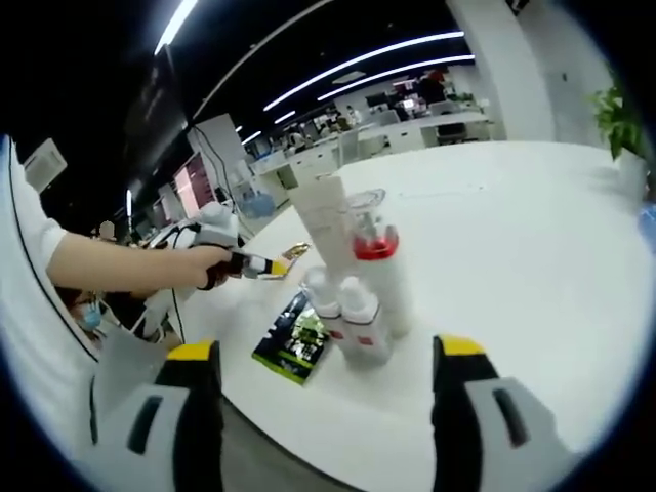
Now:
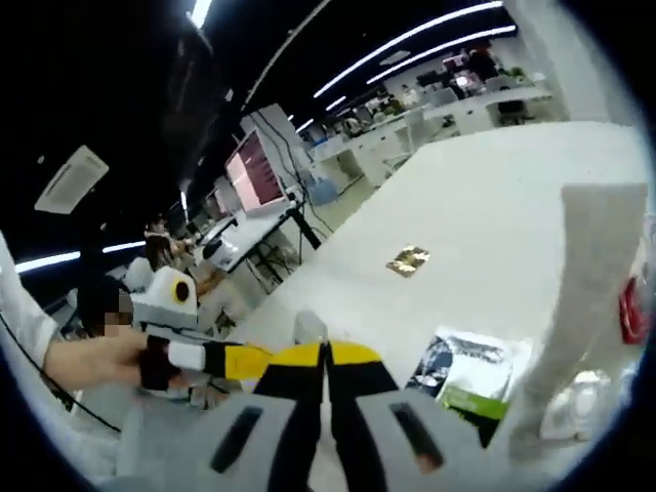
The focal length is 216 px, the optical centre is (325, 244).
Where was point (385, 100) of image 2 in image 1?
[333, 118]
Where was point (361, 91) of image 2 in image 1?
[311, 107]
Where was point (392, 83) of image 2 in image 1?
[341, 101]
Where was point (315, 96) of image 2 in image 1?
[265, 109]
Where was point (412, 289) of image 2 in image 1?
[292, 268]
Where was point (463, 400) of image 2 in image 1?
[307, 326]
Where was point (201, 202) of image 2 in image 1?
[146, 210]
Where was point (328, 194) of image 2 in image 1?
[266, 207]
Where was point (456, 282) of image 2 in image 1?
[321, 262]
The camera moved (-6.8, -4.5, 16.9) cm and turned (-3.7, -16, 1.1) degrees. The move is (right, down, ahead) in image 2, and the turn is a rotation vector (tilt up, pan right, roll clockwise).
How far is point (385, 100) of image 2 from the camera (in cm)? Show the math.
Match in image 1: (333, 118)
Lens distortion: too large to triangulate
Estimated depth ~ 427.4 cm
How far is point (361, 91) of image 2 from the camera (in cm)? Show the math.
Match in image 1: (311, 107)
Lens distortion: too large to triangulate
Estimated depth ~ 435.5 cm
